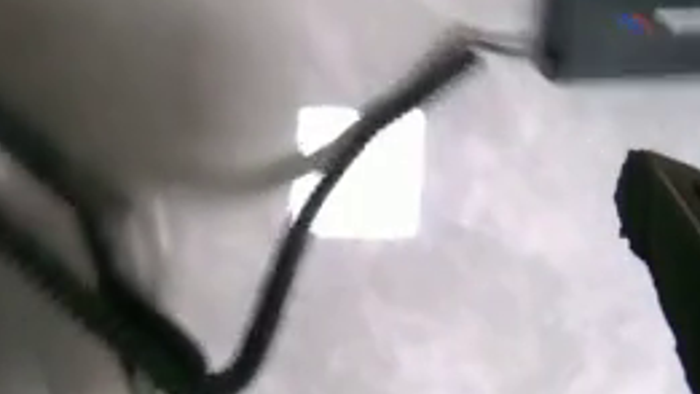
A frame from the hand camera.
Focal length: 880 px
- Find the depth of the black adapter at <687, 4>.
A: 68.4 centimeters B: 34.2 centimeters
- A
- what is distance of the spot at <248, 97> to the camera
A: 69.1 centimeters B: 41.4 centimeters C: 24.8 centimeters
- A
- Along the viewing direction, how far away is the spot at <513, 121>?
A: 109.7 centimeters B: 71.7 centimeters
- B
